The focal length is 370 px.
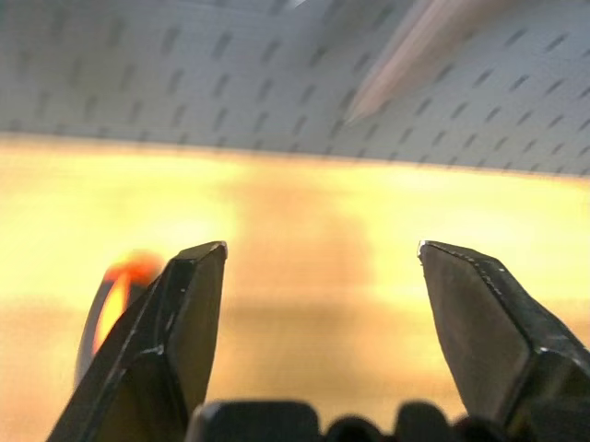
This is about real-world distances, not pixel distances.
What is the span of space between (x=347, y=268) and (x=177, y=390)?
0.160 meters

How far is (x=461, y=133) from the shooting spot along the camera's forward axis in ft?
0.799

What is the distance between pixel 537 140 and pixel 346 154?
0.137 metres

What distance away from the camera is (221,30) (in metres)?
0.176

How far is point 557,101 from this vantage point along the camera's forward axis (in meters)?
0.224

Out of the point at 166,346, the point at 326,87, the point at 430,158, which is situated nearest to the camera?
the point at 166,346

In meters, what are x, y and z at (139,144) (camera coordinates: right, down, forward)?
(-0.100, -0.051, 0.234)

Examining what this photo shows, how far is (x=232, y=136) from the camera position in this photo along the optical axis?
9.22 inches

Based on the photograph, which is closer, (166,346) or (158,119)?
(166,346)

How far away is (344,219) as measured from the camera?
0.234m

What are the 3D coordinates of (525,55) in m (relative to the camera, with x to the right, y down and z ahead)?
(0.126, -0.092, 0.195)

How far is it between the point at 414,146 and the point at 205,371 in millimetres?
218

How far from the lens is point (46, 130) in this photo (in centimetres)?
22.3

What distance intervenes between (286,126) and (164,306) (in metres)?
0.182

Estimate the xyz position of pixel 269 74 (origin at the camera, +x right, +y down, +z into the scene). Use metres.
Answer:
(-0.014, -0.083, 0.200)

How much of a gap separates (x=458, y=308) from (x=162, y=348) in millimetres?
64

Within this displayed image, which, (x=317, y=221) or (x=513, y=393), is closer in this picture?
(x=513, y=393)

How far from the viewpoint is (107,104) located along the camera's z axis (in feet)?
0.696

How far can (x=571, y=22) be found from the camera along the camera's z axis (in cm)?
18.0

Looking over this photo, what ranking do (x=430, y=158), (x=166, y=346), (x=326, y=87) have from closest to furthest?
(x=166, y=346), (x=326, y=87), (x=430, y=158)

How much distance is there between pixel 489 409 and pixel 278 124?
0.194 m

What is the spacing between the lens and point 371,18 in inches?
6.82

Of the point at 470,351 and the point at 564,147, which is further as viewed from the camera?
the point at 564,147
